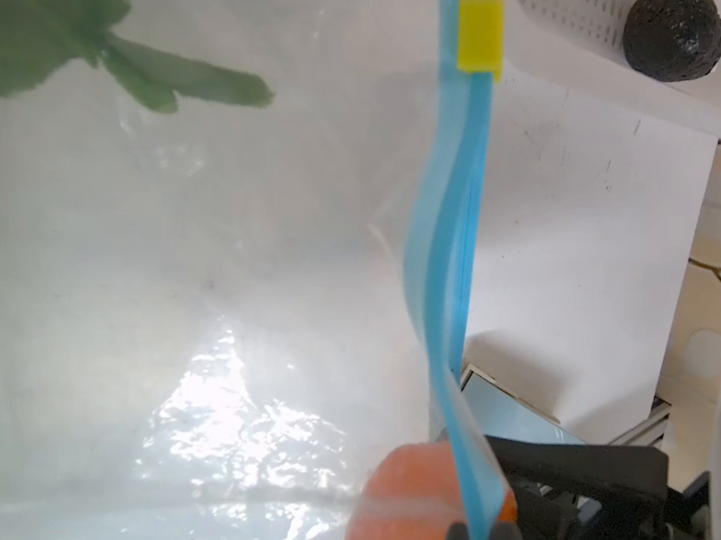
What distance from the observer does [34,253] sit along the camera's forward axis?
0.637 ft

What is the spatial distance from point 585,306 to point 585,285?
0.02 meters

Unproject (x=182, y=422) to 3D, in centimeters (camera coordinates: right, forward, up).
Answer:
(-7.4, 23.7, -6.3)

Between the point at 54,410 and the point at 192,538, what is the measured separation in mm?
88

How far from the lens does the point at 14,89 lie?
7.05 inches

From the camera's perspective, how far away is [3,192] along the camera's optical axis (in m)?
0.19

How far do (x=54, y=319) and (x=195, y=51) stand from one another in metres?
0.10

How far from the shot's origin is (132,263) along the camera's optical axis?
210 mm

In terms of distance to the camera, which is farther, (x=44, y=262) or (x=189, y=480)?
(x=189, y=480)

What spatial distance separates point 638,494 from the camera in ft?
0.45

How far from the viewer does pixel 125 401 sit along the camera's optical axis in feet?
0.73

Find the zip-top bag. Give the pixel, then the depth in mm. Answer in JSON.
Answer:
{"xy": [213, 416], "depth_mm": 241}

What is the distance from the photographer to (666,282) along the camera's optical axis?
0.46 metres

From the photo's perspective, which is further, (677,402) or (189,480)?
(677,402)

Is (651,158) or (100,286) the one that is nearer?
(100,286)

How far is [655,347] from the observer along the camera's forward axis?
1.588 feet

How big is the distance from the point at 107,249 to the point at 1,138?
4.2cm

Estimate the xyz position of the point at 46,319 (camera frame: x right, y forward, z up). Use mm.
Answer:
(-105, 202, -17)
